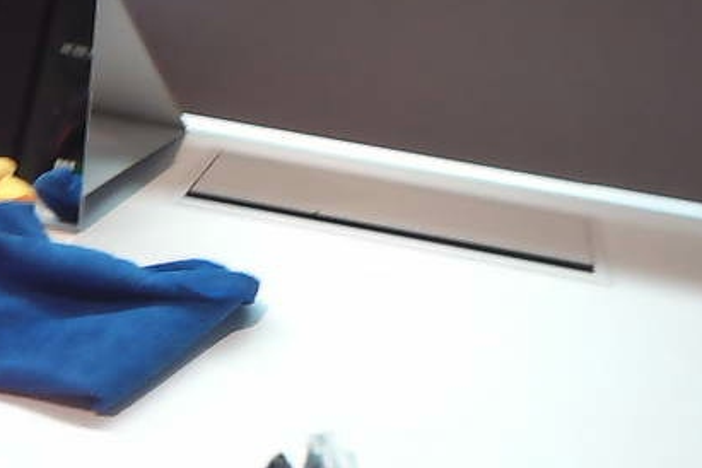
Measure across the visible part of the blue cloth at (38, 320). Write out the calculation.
Real span ≈ 10.4 cm
Edges: (16, 391), (63, 245)
Apparent span = √((63 - 16)² + (391 - 245)²) = 153 px
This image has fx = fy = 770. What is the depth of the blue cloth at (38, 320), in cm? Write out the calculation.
Depth = focal length · real span / apparent span = 770 · 10.4 / 153 = 52.3 cm
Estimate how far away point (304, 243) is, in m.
0.666
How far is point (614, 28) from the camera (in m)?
0.704
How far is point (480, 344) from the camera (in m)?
0.573
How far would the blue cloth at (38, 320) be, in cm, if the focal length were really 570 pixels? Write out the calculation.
Depth = focal length · real span / apparent span = 570 · 10.4 / 153 = 38.7 cm
